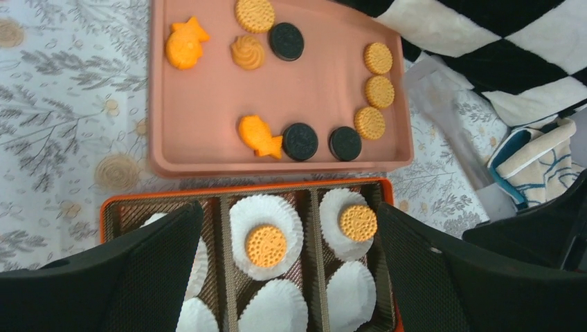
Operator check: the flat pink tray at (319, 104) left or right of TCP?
right

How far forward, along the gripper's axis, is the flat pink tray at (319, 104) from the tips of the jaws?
roughly 23.8 cm

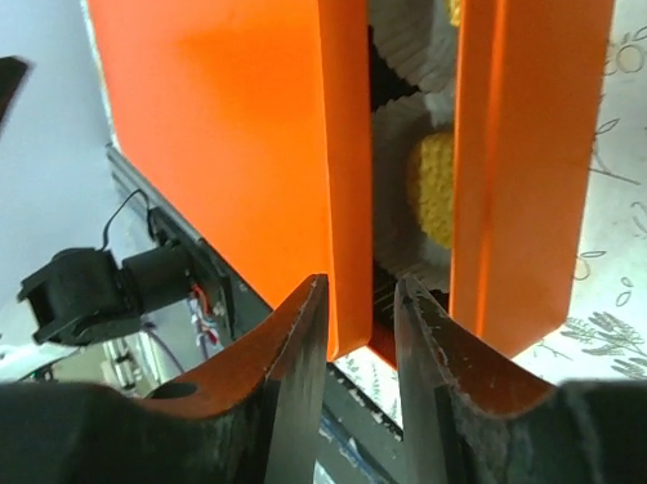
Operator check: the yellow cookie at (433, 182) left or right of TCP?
right

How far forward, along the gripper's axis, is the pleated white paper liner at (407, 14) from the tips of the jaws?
roughly 10.5 cm

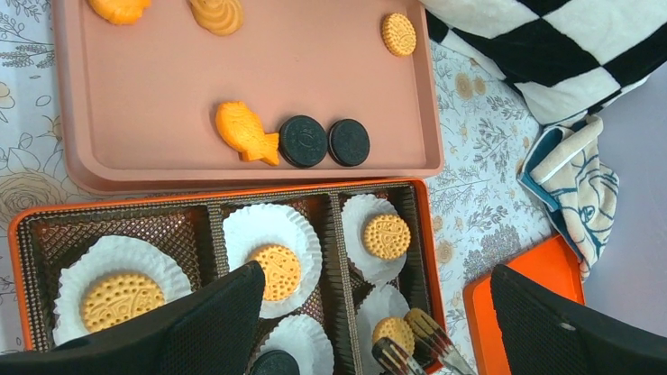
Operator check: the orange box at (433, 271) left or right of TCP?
right

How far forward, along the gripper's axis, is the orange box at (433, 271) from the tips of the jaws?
roughly 14.0 cm

